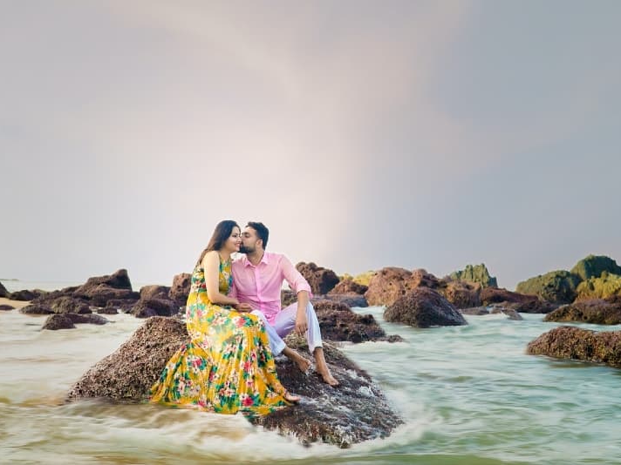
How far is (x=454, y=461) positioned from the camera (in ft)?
17.1

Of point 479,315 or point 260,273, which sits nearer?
point 260,273

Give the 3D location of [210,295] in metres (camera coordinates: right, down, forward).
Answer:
(-1.06, 0.67, 6.05)

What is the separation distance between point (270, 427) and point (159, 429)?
3.71ft

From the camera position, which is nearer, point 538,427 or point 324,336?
point 538,427

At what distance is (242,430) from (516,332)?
13190mm

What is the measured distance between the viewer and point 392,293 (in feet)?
84.6

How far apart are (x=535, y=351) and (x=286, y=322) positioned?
24.5 feet

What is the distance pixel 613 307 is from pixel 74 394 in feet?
56.0

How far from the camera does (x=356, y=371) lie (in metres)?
7.27

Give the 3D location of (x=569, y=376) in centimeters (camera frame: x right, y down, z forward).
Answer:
(428, 238, 948)

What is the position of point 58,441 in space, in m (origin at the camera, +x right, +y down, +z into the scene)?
(-2.39, 1.98, 5.38)

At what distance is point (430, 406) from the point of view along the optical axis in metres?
7.42

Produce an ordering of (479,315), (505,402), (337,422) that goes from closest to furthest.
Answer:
(337,422) → (505,402) → (479,315)

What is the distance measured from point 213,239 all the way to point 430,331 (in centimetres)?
1076

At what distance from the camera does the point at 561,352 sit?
11154 millimetres

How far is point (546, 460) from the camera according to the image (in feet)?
17.7

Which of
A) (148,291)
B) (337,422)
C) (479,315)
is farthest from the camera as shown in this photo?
(148,291)

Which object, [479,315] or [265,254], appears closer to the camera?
[265,254]

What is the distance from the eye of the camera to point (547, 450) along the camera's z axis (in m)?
5.69

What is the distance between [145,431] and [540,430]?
4.27 m

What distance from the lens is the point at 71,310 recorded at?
2020 centimetres

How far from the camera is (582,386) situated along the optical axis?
8804 millimetres
